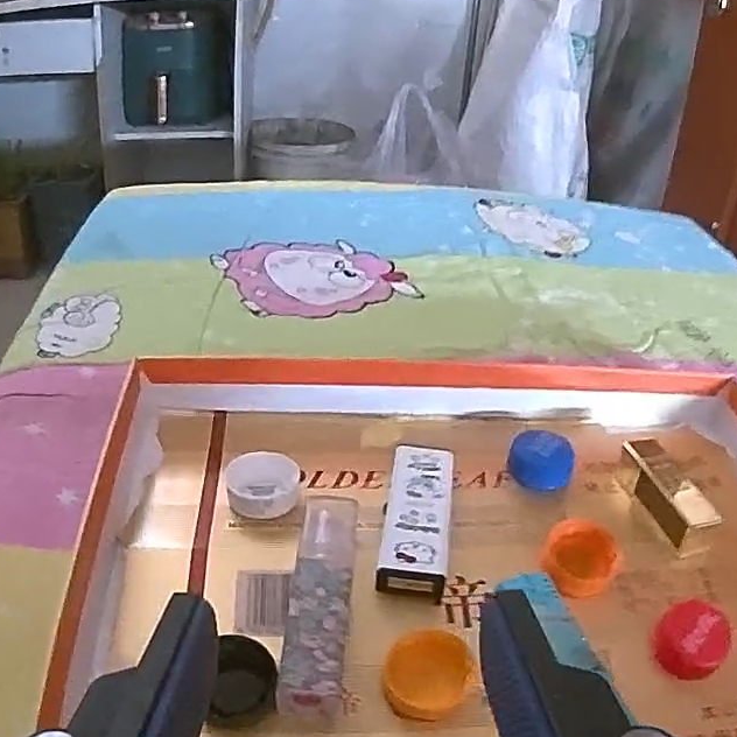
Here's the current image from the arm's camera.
Input: Suppose the wrist-camera picture is spun 180 degrees. Of the round orange cap @ (x=428, y=672) or the white cup, which ends up closer to the image's top?
Output: the round orange cap
Input: Suppose the round orange cap @ (x=428, y=672) and the white cup switched positions. On which side of the white cup would the round orange cap @ (x=428, y=672) then be, left or right?
Output: left
Input: If I put my fingers on the left side of the round orange cap @ (x=428, y=672), from the camera's view, are they between the round orange cap @ (x=428, y=672) and the white cup?
Output: yes
Input: Swinging the camera left or right: which one points it more at the black cap @ (x=241, y=680)?
Output: left
Input: Sliding a ruler held flat across the picture from its top edge downward, which of the black cap @ (x=241, y=680) or the white cup does the ruler reach first?
Output: the white cup
